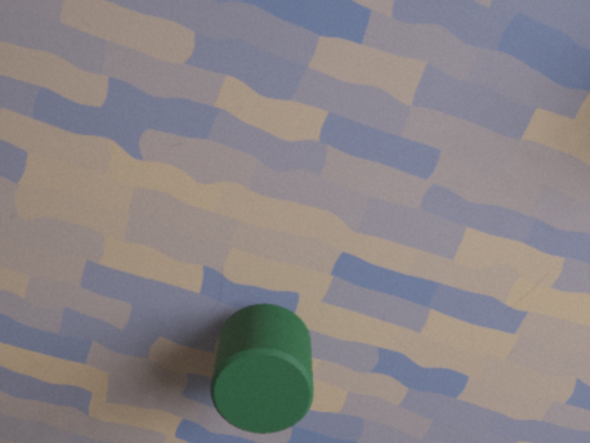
Operator: Camera distance of the spot at (260, 392) (inches)? Roughly is fine.
Robot: That's 6 in.
Operator: Which sits further from the lens, the cylinder at pixel (263, 370) or the spot at (183, 354)?
Robot: The farther one is the spot at (183, 354).
Operator: Give me the depth of the spot at (124, 0). Report lengths in inches. Roughly is fine.
Robot: Approximately 6 in.
Operator: Relative to the camera, is the spot at (287, 354) nearer than the spot at (406, 419)?
Robot: yes
Operator: Distance between the spot at (406, 419) and the spot at (260, 392) please
Report lengths in inches. Roughly is fine.
Robot: The distance is about 2 in.
Operator: So how far is the spot at (183, 354) from the spot at (124, 0) (inches)? Roughly is fine.
Robot: Just about 4 in.
Operator: Please report the distance between the lens and the spot at (242, 403). Report lengths in inches. Roughly is fine.
Robot: Around 6 in.
Operator: What's the distance between the spot at (242, 403) and the spot at (215, 7) (inches)? Roughly is fine.
Robot: approx 4 in
